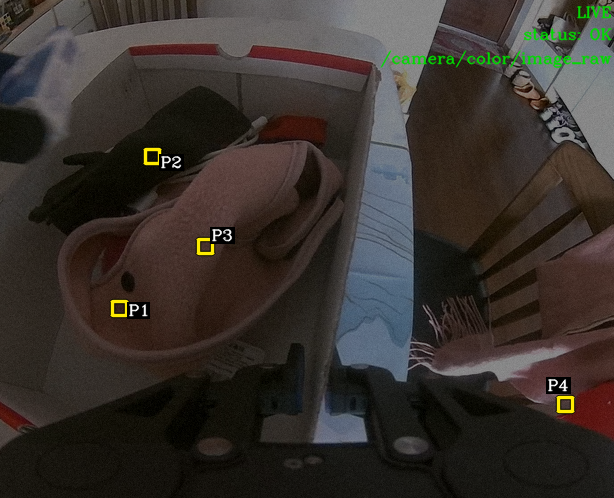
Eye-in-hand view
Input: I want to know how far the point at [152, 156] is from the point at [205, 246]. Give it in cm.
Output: 7.5 cm.
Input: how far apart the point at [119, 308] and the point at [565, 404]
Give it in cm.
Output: 51.7 cm.
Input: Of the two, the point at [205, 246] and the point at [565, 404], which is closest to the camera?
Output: The point at [205, 246].
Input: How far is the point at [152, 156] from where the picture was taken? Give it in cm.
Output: 16.9 cm.
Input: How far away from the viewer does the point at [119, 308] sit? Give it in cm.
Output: 14.5 cm.
